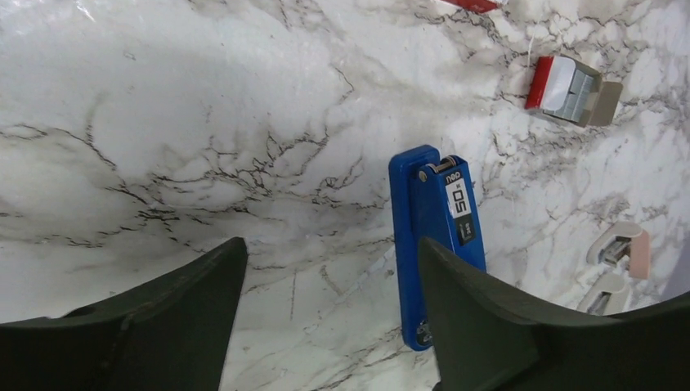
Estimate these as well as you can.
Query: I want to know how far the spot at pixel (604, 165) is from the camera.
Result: I'd estimate 0.339 meters.
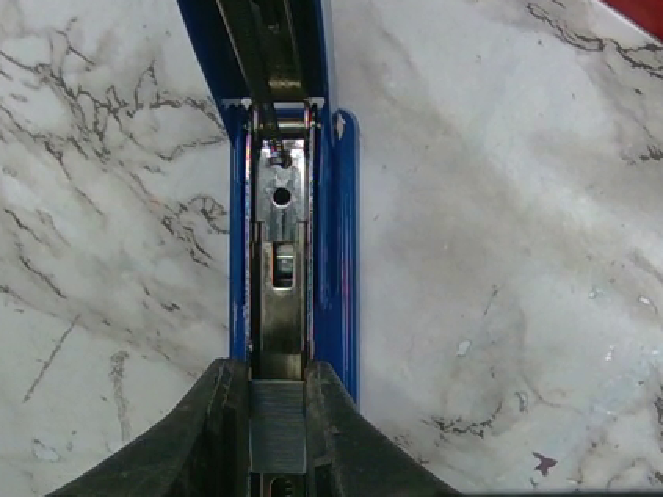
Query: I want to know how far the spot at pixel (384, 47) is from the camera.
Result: I'd estimate 0.175 meters.
